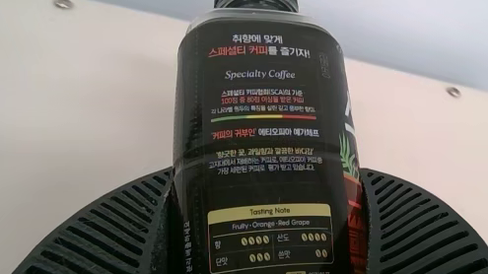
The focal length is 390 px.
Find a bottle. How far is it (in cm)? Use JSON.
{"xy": [267, 226], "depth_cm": 9.4}
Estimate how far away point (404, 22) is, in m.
0.442
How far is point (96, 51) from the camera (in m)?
0.307
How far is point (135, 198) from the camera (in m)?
0.103
